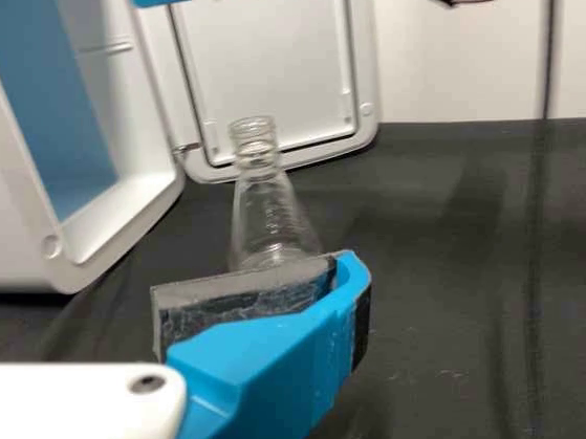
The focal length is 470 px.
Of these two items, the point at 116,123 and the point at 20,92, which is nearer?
the point at 20,92

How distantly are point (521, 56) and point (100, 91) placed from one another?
0.536 m

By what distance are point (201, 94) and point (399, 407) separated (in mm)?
437

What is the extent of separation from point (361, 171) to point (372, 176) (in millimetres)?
23

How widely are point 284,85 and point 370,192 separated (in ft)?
0.603

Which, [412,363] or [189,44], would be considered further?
[189,44]

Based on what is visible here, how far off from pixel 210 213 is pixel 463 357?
1.102 feet

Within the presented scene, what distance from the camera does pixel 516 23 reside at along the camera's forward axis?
611mm

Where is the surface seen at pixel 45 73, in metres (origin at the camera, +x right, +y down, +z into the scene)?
(-0.265, -0.156, 0.507)

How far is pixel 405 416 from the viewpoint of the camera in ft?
0.857

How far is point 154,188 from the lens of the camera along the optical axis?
0.571 metres

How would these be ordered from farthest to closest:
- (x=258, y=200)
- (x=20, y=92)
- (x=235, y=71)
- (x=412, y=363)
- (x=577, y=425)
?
(x=235, y=71) → (x=20, y=92) → (x=258, y=200) → (x=412, y=363) → (x=577, y=425)

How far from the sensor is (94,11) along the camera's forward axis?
0.524 metres

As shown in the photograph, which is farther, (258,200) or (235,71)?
(235,71)

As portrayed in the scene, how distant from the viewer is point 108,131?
584 mm

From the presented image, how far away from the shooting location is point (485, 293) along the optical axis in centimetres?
34.2

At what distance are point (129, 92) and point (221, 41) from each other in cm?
12.5

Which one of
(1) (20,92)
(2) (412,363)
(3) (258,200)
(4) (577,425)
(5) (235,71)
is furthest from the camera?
(5) (235,71)

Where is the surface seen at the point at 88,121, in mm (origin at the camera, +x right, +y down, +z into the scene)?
(-244, -118, 563)

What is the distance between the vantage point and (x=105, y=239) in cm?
46.0

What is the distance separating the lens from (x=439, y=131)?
0.672 metres

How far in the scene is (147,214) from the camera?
1.724 feet

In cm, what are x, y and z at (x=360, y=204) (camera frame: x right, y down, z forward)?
(7.2, -1.6, 50.3)
